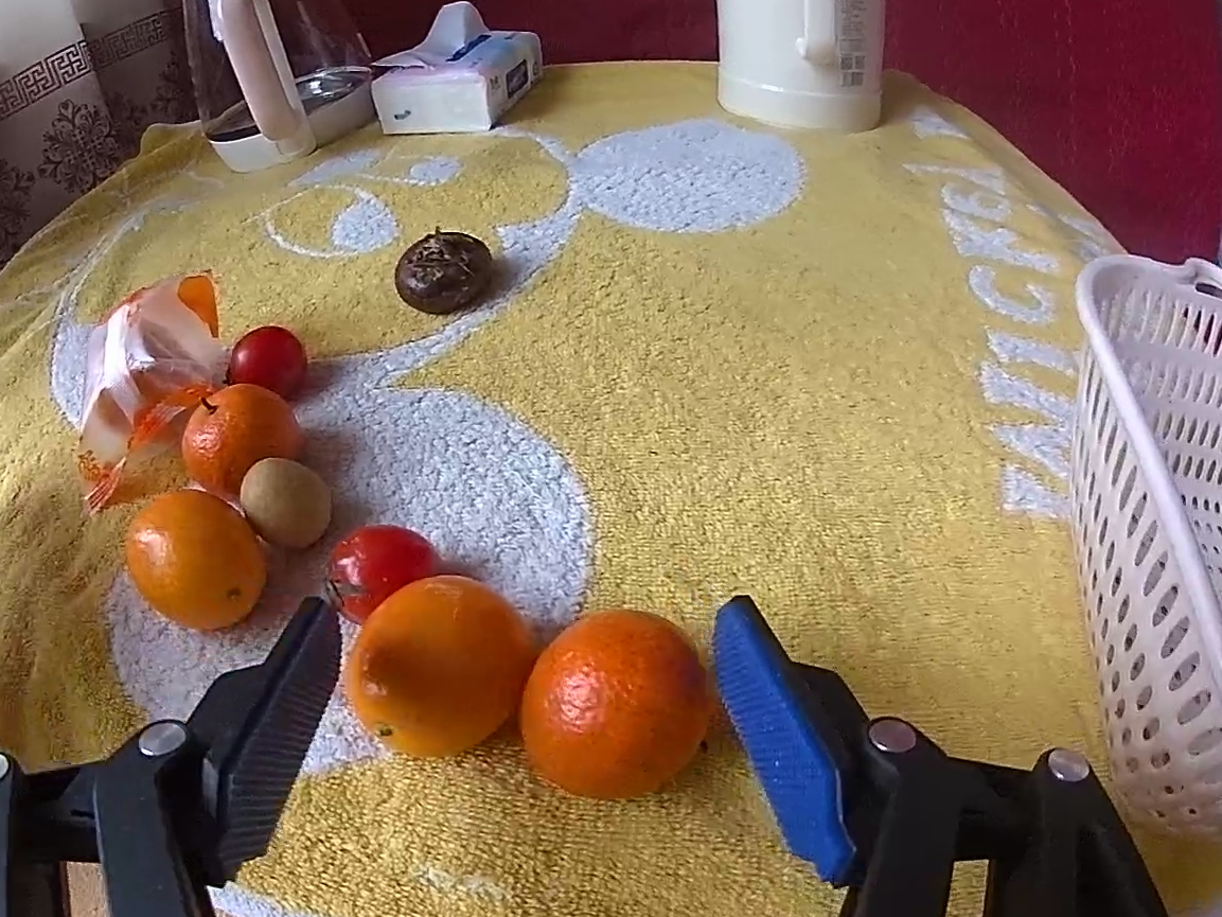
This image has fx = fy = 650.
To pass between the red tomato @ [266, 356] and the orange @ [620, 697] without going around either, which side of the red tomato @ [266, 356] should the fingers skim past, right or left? right
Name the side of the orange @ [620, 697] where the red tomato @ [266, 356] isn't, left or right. right
